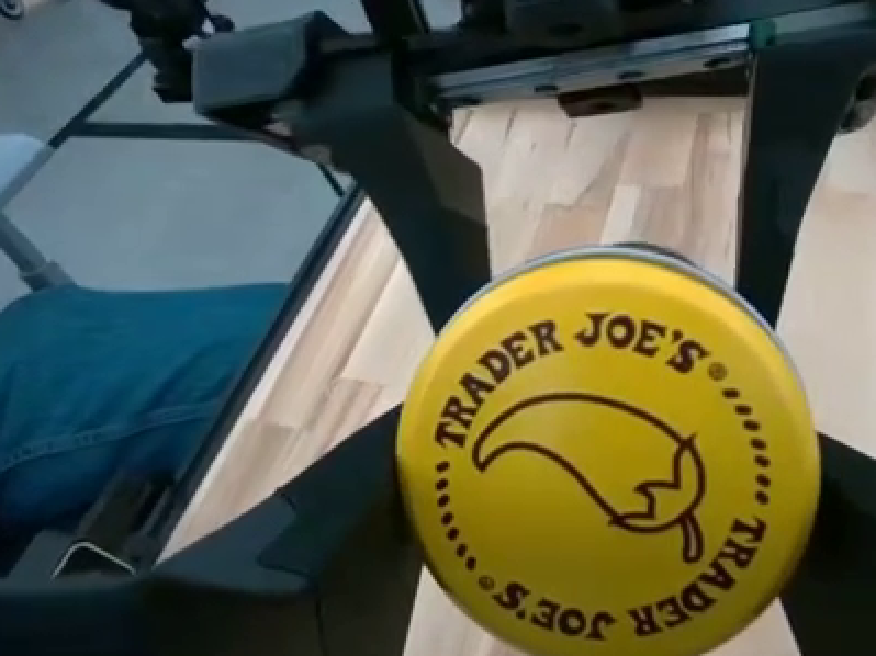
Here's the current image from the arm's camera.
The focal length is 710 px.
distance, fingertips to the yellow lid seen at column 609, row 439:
3.2 cm.
